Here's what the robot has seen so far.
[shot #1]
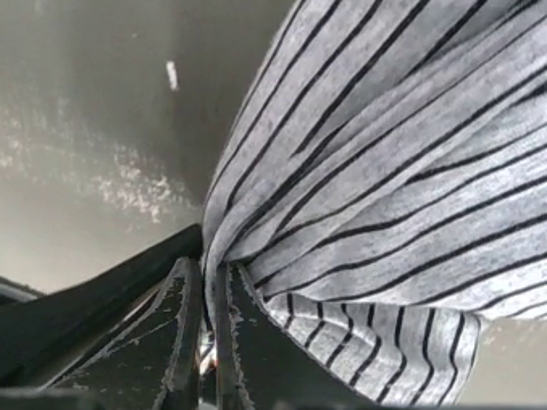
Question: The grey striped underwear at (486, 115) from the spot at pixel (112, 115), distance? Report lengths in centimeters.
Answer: 9.3 centimeters.

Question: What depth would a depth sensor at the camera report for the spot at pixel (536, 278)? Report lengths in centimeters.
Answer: 12.6 centimeters.

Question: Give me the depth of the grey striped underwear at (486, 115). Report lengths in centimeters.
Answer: 11.0 centimeters.

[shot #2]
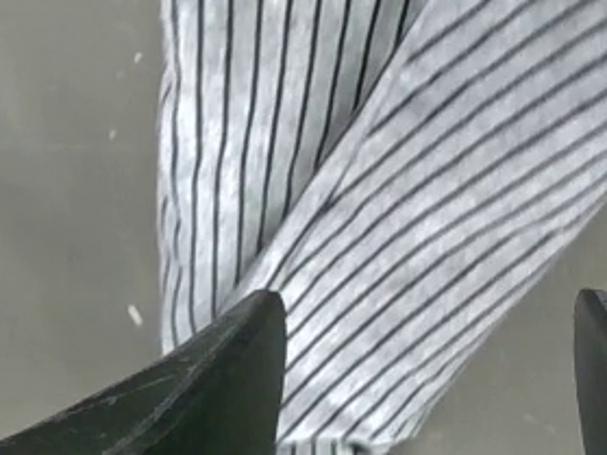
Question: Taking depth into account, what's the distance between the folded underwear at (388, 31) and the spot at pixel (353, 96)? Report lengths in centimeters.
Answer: 1.8 centimeters.

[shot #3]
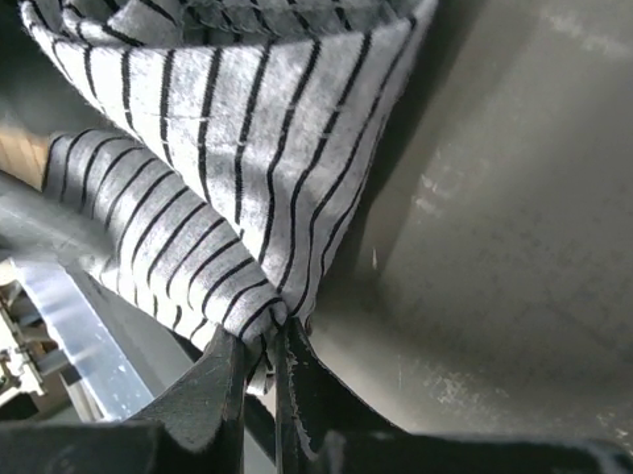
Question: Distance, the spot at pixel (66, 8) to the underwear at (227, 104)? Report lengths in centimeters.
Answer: 2.9 centimeters.

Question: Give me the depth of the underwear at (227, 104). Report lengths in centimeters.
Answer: 7.4 centimeters.

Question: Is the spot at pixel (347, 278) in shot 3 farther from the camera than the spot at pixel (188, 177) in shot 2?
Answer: No.

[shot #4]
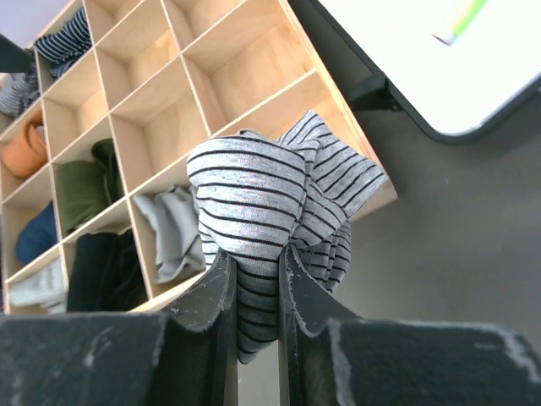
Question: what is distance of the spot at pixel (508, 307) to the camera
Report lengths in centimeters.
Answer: 21.9 centimeters.

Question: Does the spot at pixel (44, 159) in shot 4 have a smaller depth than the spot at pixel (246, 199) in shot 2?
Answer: No.

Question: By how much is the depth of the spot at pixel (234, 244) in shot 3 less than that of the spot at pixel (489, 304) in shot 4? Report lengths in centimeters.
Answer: 10.5 centimeters.

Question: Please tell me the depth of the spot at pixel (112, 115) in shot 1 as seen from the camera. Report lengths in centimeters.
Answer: 16.0 centimeters.

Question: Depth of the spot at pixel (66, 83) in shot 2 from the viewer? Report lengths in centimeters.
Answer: 24.5 centimeters.

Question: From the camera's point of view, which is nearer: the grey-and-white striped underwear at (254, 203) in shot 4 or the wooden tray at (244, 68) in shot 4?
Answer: The grey-and-white striped underwear.

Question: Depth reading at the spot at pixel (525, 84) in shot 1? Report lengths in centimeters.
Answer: 10.6 centimeters.

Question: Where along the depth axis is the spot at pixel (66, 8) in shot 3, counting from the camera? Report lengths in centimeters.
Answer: 7.5 centimeters.

